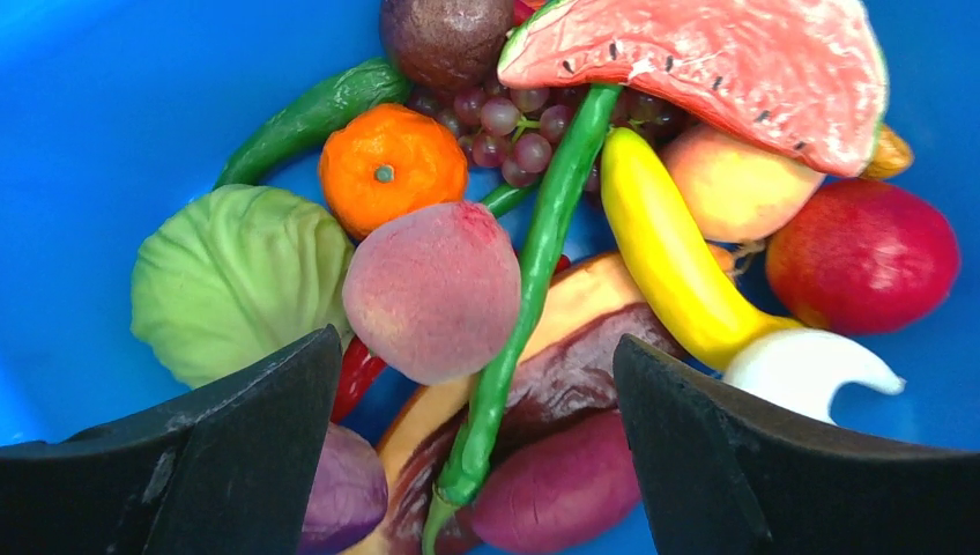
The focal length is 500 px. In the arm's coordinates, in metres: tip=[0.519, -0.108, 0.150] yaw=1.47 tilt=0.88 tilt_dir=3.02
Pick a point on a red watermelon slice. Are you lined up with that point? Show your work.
Red watermelon slice: pixel (766, 64)
Spot straight below the gripper: (474, 335)
Offset right in the picture ≈ 0.112 m
Offset up in the picture ≈ 0.104 m
Picture right, in the arm's axes = (cos(yaw), sin(yaw)) = (cos(1.47), sin(1.47)) = (0.101, 0.995)
Picture up, in the arm's axes = (-sin(yaw), cos(yaw)) = (-0.995, 0.101)
Move = offset right · picture right + offset up · picture up = 0.112 · (0.101, 0.995) + 0.104 · (-0.995, 0.101) = (-0.092, 0.122) m
Target = tip + move = (0.519, -0.108) + (-0.092, 0.122) = (0.427, 0.014) m
Distance to move = √((-0.092)² + 0.122²) = 0.153 m
Lined up (within 0.02 m)? 0.153 ≥ 0.02, so no
